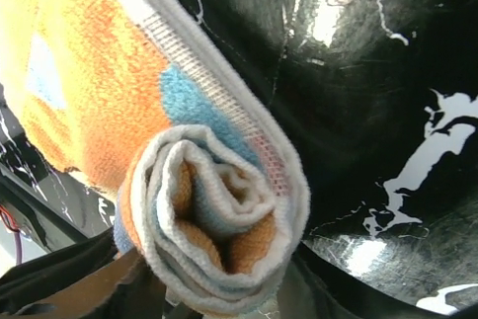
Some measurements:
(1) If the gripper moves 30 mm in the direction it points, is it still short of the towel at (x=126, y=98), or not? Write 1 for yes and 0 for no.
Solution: 0
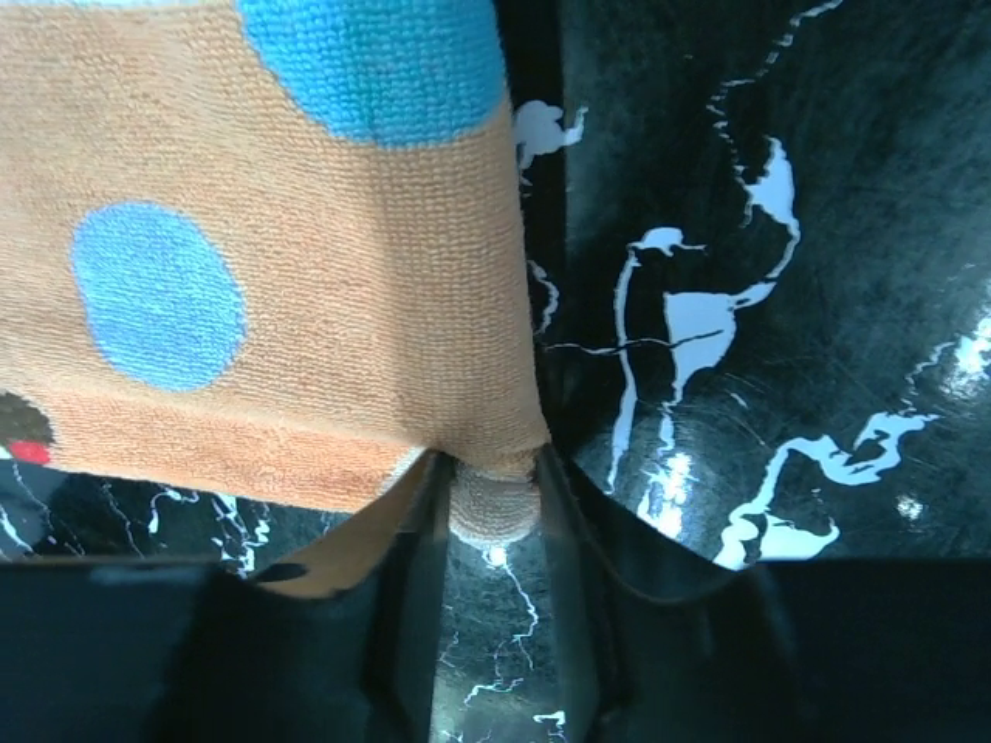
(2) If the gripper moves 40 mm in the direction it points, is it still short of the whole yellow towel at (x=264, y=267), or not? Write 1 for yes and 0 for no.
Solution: 0
